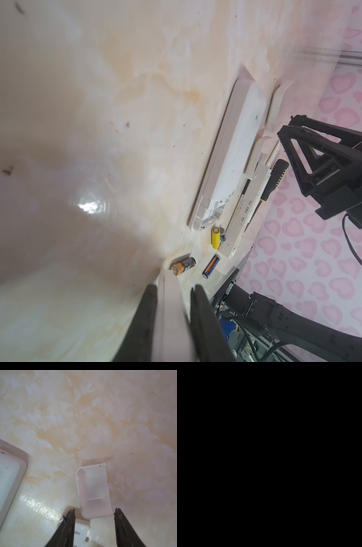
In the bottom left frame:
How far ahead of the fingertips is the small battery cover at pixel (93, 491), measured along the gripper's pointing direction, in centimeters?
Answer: 2.9 cm
